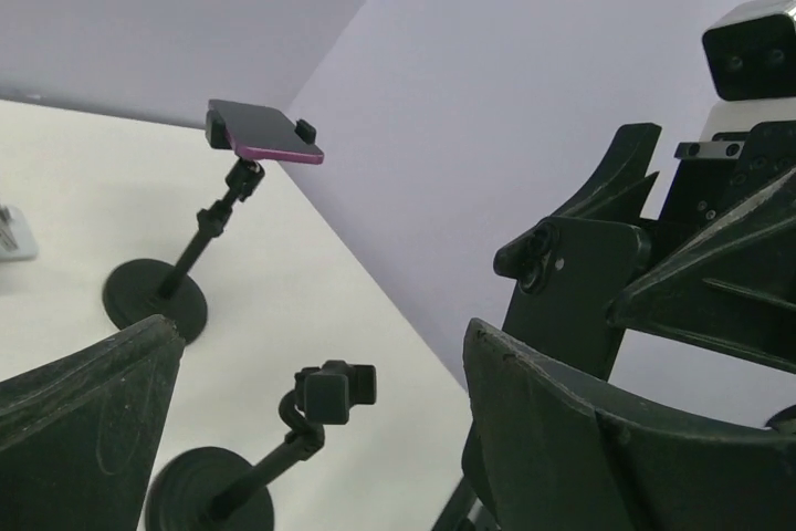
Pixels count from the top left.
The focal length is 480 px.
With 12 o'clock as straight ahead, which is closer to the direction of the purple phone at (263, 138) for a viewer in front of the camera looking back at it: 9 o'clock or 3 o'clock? 3 o'clock
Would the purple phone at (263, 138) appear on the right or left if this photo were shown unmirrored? left
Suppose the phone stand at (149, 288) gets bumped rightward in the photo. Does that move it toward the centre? yes
